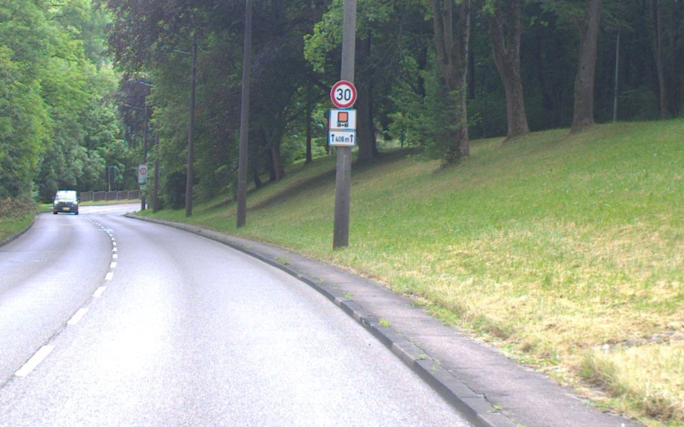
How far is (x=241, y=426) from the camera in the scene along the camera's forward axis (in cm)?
1300

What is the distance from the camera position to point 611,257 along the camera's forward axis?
28.1 m

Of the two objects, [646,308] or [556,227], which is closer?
[646,308]

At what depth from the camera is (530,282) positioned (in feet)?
85.4

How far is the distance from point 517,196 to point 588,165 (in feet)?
9.28

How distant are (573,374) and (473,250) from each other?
1780 centimetres

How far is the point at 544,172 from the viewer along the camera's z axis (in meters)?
51.1

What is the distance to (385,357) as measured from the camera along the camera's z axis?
18.5 meters

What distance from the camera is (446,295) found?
26756 millimetres

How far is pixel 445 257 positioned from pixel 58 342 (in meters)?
15.1

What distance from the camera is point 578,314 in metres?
20.0

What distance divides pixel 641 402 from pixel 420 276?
59.1ft

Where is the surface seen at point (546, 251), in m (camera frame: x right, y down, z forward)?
(3.23, 0.60, 31.54)

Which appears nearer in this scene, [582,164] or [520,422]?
[520,422]

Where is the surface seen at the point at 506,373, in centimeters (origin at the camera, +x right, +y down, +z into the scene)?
(131, 128, 1599)

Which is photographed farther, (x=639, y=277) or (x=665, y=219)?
(x=665, y=219)

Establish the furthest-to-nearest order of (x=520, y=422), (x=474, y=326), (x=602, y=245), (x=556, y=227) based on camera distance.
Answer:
(x=556, y=227), (x=602, y=245), (x=474, y=326), (x=520, y=422)

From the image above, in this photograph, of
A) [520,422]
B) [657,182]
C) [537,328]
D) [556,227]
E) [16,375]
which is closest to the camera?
[520,422]

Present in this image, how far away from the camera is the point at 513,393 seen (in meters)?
14.4

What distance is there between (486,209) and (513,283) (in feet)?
62.6

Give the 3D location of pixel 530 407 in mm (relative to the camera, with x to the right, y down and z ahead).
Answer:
(1274, 1305, 13501)

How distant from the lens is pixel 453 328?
21.3 m

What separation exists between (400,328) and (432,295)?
21.4 feet
